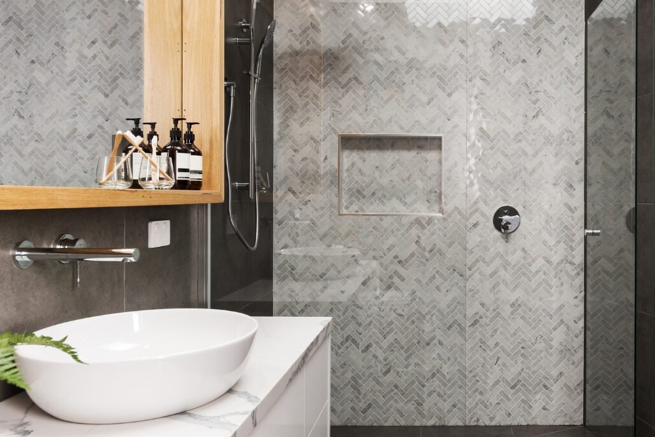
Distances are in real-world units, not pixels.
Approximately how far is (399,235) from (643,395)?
1.17 m

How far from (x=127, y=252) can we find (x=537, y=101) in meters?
1.69

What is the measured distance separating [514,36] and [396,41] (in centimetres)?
47

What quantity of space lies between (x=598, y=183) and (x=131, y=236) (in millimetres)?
1840

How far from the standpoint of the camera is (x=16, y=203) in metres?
0.92

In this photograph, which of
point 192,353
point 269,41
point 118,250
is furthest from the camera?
point 269,41

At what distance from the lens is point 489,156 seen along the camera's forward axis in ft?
6.94

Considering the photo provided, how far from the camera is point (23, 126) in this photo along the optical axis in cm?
111

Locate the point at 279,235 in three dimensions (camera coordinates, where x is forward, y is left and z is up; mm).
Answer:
(2147, 189, -68)

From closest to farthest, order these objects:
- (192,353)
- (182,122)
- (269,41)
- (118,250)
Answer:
(192,353), (118,250), (182,122), (269,41)

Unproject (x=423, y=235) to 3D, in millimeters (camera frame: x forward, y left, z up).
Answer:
(2090, -368, -64)

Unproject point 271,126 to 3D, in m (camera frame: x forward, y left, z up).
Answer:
(2.13, 0.22, 0.36)

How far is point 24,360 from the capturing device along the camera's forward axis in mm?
902

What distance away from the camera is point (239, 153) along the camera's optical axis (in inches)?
81.4

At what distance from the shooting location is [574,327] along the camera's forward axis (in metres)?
2.39

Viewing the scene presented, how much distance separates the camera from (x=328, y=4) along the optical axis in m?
2.09

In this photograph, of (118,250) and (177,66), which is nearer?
(118,250)

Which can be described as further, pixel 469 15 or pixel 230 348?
pixel 469 15

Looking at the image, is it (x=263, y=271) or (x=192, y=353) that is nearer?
(x=192, y=353)

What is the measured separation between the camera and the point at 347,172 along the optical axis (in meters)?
2.10

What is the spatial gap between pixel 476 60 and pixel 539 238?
788 mm

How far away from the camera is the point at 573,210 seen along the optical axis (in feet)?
7.70

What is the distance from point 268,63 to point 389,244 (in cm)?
85
